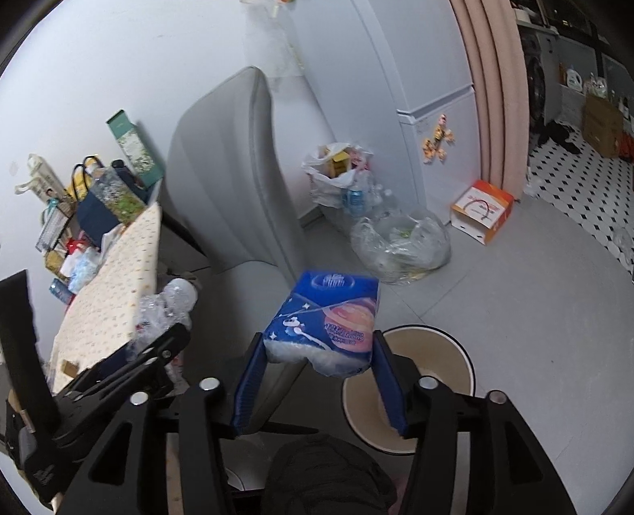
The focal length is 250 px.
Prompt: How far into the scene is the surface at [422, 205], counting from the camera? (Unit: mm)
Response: 904

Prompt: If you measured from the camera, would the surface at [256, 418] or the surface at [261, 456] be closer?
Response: surface at [256, 418]

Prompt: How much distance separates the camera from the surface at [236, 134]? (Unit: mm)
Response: 321

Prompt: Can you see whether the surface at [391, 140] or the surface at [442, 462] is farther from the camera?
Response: surface at [391, 140]

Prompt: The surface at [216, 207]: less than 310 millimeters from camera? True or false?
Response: False

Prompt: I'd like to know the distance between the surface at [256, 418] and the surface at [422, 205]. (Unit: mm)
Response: 901

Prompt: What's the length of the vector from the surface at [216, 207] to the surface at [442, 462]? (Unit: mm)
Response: 669

